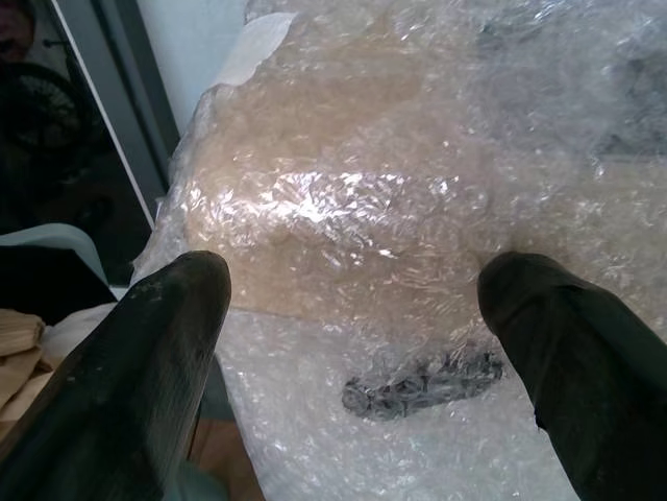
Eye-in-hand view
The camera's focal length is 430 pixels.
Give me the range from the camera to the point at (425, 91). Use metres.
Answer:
around 0.108 metres
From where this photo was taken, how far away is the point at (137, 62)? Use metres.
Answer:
around 0.586 metres
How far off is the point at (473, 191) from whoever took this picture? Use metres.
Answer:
around 0.099 metres
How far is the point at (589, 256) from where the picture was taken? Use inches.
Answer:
around 3.9 inches
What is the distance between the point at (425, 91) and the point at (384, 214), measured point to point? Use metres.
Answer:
around 0.034 metres
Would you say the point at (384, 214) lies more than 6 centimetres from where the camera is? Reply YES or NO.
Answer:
YES
